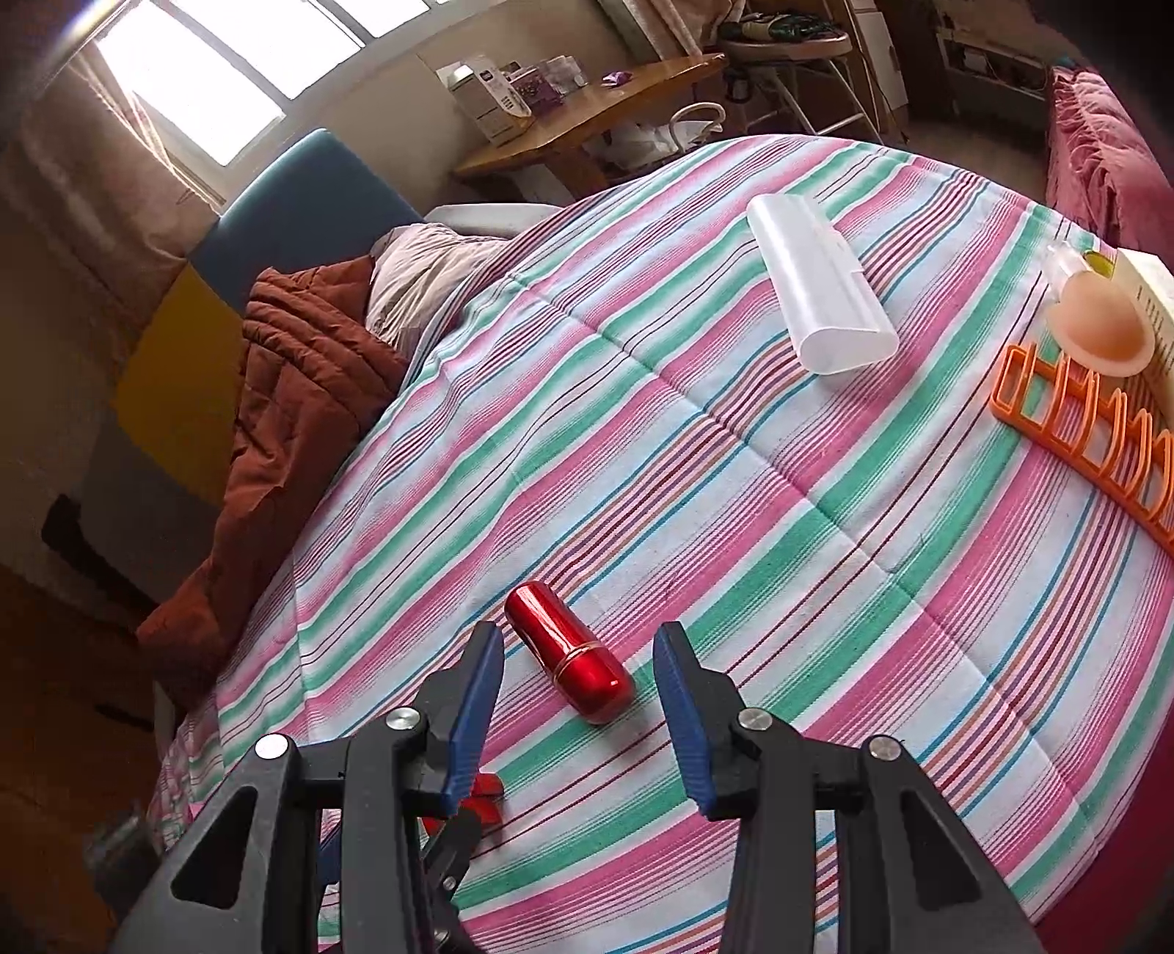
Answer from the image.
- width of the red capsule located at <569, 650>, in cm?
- 2.5 centimetres
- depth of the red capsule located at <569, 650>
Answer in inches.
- 6.7 inches
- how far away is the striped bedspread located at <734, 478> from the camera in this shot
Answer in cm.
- 19.4 centimetres
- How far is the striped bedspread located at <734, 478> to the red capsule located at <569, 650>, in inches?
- 4.1 inches
